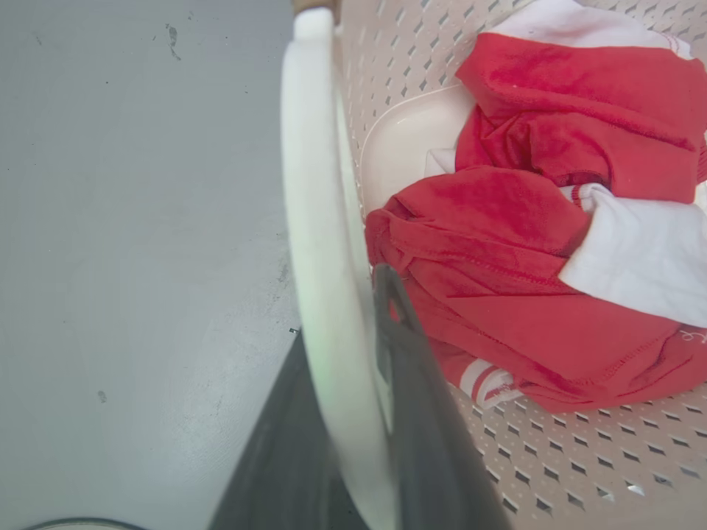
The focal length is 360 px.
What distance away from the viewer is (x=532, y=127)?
21.5 cm

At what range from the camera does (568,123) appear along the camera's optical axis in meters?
0.20

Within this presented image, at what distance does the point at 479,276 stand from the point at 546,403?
0.10m

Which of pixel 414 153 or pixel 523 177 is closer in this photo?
pixel 523 177

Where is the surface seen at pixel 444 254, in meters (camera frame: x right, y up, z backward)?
(0.060, 0.007, -0.236)

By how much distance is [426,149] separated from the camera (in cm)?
28.6

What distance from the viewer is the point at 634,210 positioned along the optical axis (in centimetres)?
19.9

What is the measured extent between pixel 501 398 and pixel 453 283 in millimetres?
85

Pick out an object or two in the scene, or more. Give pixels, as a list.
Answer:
- side handle (320, 185)

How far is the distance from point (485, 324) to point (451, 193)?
8.8cm

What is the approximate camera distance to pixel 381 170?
0.933ft

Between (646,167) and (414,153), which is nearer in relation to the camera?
(646,167)

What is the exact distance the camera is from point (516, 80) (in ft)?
0.73

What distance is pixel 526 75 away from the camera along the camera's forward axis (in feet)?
0.73

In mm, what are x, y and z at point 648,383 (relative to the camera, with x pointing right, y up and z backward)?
(184, -74, -214)

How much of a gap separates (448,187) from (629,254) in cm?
11.3

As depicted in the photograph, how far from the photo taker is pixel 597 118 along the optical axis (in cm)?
20.6
